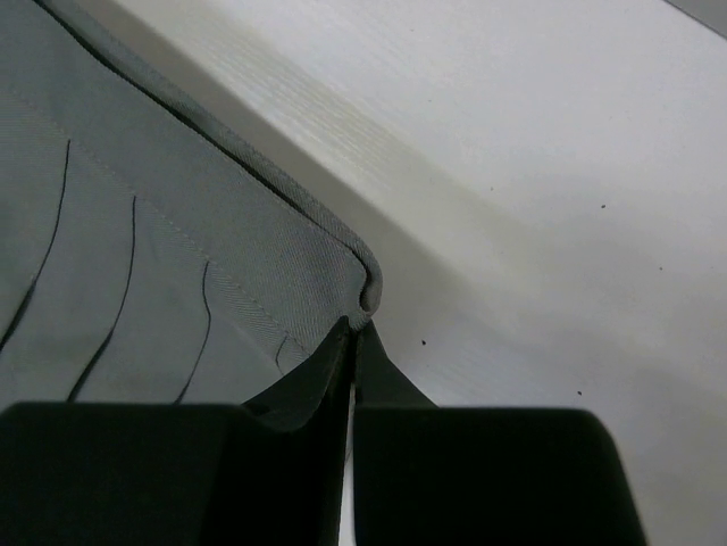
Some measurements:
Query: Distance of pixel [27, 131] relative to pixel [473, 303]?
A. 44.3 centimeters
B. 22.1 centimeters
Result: B. 22.1 centimeters
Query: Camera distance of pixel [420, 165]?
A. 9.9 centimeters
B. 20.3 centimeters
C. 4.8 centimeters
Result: B. 20.3 centimeters
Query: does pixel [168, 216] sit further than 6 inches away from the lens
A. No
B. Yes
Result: B. Yes
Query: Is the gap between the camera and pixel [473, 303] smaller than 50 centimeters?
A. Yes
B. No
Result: A. Yes
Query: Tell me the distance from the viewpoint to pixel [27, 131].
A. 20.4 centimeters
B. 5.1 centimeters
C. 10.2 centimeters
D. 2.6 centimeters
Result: A. 20.4 centimeters
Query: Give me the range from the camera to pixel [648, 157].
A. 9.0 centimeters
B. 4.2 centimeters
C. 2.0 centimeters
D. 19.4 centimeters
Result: D. 19.4 centimeters
